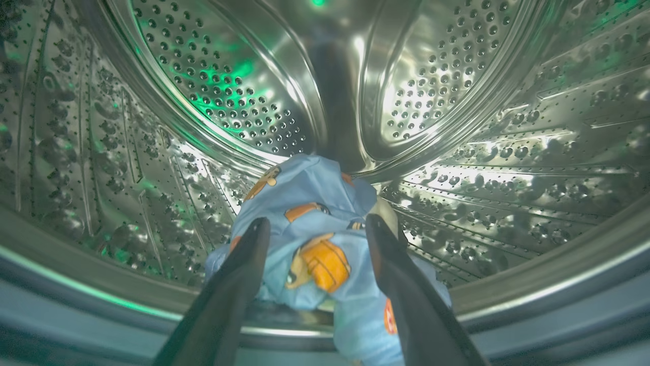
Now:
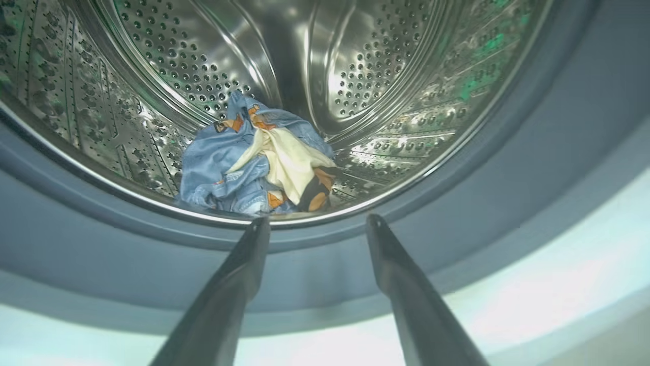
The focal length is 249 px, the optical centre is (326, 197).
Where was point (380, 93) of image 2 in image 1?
[443, 112]
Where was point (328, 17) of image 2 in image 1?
[390, 27]
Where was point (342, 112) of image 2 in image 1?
[395, 134]
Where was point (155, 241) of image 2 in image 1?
out of view
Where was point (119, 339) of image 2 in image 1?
out of view
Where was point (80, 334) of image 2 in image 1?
out of view
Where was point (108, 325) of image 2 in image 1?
out of view
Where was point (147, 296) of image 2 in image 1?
out of view
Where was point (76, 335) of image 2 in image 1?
out of view
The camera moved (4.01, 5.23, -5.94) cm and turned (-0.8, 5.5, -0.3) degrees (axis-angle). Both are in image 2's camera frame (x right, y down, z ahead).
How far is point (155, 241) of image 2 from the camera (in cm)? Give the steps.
Same point in image 1: out of view, so can't triangulate
Depth ≈ 16.9 cm
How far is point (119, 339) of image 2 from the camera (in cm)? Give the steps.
Same point in image 1: out of view, so can't triangulate
Depth ≈ 15.1 cm
